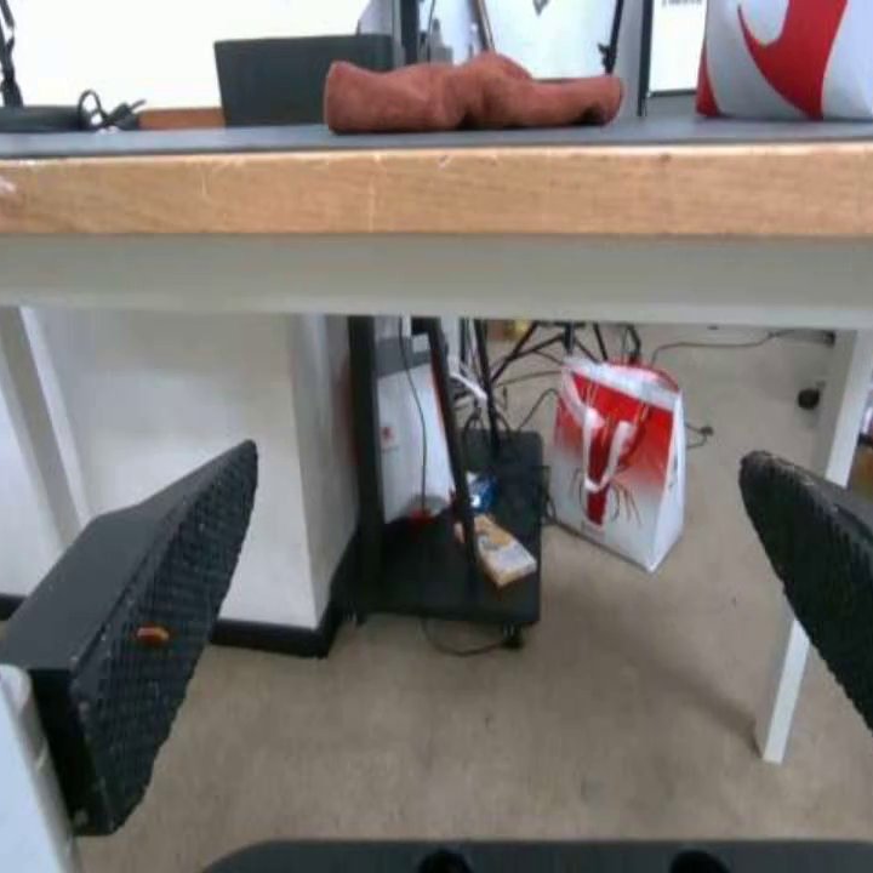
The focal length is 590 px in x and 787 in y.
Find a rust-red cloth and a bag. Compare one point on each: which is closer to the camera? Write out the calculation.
Rust-red cloth: at (488, 92), depth ≈ 28.8 cm
Bag: at (621, 444), depth ≈ 134.8 cm
Comparison: 28.8 < 134.8
Answer: rust-red cloth
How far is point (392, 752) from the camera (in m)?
0.98
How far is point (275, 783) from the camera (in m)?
0.95
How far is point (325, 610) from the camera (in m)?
1.16
